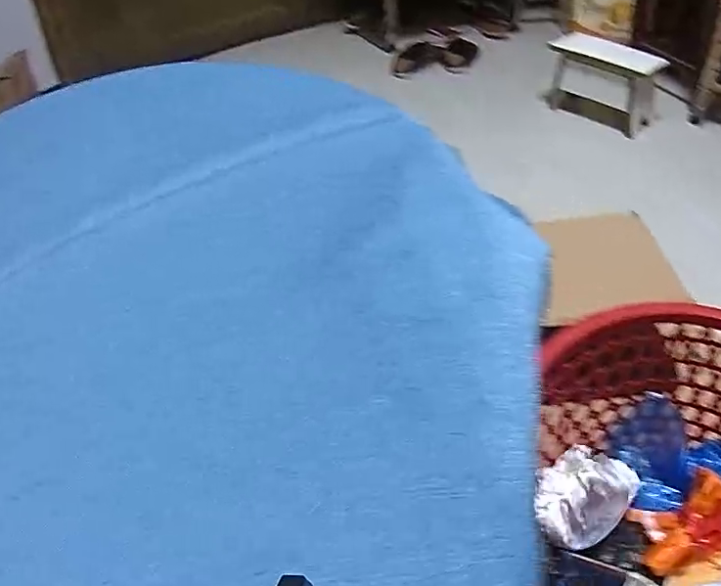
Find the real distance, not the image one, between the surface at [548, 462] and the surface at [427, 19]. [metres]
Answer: Around 2.461 m, point to point.
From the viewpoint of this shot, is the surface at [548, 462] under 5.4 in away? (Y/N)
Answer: N
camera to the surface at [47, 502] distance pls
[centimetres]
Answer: Around 21.7 cm.
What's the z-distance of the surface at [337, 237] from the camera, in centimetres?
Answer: About 31.0 cm from the camera.
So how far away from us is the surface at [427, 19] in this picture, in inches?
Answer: Its depth is about 95.0 in.
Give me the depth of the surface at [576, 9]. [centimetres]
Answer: 208.2 cm, roughly.
